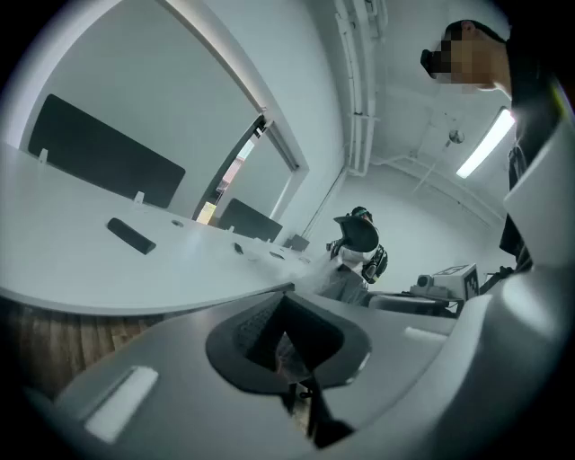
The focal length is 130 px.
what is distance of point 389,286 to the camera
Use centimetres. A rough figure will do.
205 centimetres
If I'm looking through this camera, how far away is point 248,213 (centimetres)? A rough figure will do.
107 centimetres
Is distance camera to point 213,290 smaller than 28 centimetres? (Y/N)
N
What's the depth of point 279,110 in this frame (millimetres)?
903 millimetres
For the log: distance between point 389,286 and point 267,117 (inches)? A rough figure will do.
123 inches
